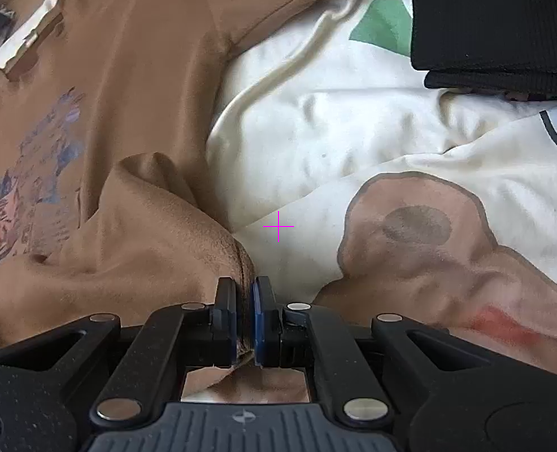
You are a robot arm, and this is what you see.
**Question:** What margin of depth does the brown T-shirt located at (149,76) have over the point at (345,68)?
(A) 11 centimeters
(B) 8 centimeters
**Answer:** B

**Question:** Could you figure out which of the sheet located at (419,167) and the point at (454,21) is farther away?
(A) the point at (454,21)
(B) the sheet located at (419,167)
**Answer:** B

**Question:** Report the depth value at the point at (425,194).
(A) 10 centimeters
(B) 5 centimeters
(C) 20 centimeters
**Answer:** C

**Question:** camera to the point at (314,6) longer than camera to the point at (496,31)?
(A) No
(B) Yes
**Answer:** B

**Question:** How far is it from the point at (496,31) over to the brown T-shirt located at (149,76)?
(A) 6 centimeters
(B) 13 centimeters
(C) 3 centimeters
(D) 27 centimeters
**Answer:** D

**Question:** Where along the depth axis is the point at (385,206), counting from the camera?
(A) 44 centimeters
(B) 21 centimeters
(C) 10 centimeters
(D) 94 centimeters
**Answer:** B

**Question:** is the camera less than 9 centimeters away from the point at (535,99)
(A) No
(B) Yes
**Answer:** A

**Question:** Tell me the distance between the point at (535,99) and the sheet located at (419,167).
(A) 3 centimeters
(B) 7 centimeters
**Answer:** B

